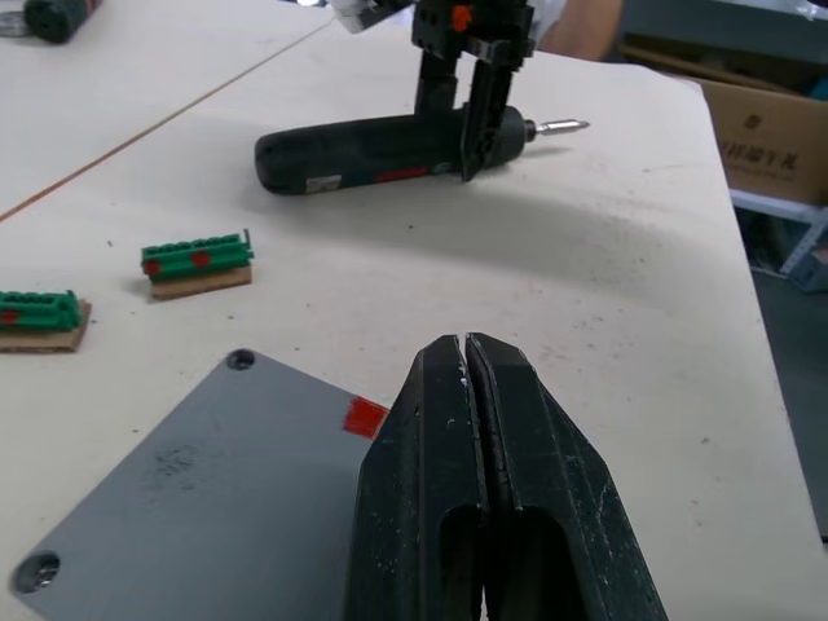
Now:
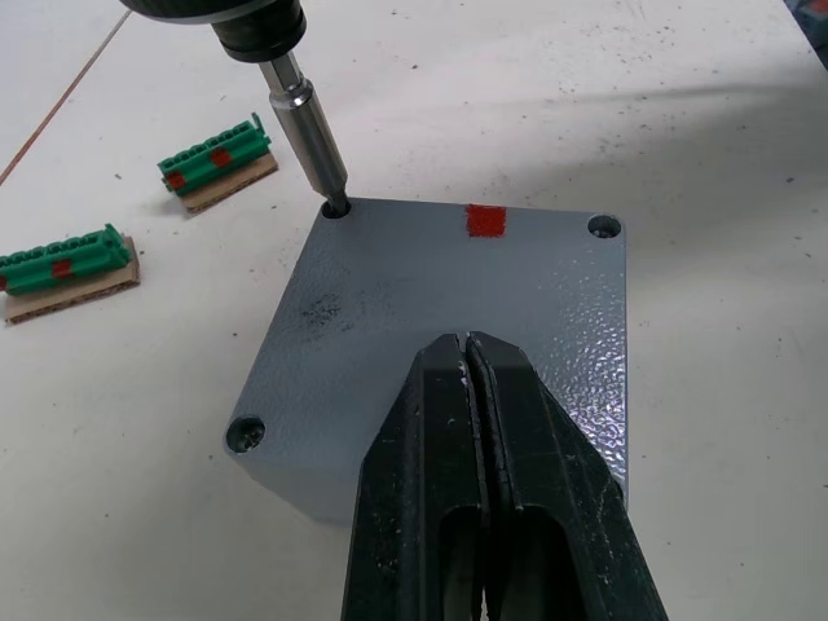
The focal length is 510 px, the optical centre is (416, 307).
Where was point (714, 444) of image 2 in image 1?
out of view
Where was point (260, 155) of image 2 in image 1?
[239, 266]
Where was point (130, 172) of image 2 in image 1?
[121, 243]
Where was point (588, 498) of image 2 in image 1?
on the gripper
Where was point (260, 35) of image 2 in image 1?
moved
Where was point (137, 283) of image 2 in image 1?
[73, 351]
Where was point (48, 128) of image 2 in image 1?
[73, 183]
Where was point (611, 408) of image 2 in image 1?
out of view
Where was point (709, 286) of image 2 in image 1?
hidden
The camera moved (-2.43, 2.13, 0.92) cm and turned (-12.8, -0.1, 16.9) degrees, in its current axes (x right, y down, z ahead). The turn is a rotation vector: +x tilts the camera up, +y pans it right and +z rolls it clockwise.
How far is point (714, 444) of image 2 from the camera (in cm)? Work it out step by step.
Match in image 1: out of view, so can't triangulate
Depth by eye ≈ 14.3 cm
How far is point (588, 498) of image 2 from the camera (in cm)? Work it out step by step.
Match in image 1: it moves with the camera, so can't triangulate
Depth by eye ≈ 6.1 cm
